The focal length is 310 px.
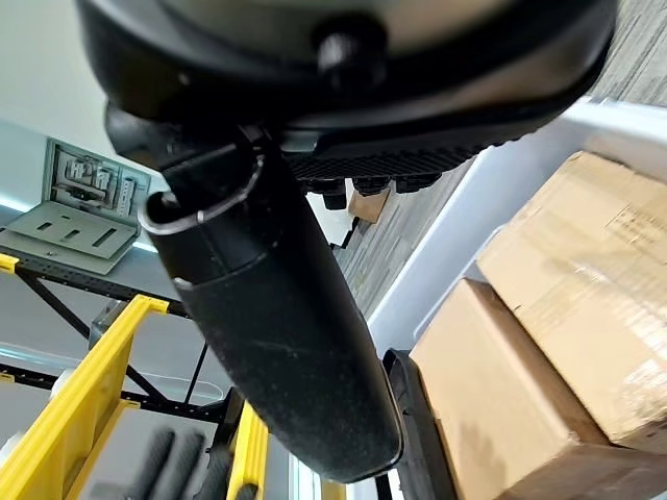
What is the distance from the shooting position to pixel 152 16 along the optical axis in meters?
0.038

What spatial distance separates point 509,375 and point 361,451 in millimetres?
345

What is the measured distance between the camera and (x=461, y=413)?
1.320ft

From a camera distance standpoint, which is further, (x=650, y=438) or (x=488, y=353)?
(x=488, y=353)

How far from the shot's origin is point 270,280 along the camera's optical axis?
6.0cm

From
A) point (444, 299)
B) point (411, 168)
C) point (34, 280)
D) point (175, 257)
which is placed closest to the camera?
point (175, 257)

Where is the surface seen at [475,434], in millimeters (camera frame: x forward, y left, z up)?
(372, -167, -208)

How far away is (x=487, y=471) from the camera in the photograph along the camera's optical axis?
0.341 meters

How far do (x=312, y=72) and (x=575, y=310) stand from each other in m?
0.375

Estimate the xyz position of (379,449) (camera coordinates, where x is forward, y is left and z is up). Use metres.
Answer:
(0.086, -0.012, -0.052)

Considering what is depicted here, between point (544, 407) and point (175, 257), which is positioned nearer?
point (175, 257)

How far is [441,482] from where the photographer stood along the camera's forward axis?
37.3 centimetres

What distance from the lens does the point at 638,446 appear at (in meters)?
0.242

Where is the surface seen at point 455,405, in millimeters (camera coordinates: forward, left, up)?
(415, -161, -193)

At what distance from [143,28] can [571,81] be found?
64mm

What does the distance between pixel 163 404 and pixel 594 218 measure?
1.206 m

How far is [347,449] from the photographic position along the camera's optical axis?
81 millimetres

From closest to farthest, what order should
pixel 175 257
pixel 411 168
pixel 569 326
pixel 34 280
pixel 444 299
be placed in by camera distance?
pixel 175 257, pixel 411 168, pixel 569 326, pixel 444 299, pixel 34 280

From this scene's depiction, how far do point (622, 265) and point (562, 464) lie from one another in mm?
187

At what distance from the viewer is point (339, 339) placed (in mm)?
69

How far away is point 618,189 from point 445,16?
15.00 inches

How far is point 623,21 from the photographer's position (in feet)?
2.746

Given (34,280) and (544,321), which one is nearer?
(544,321)
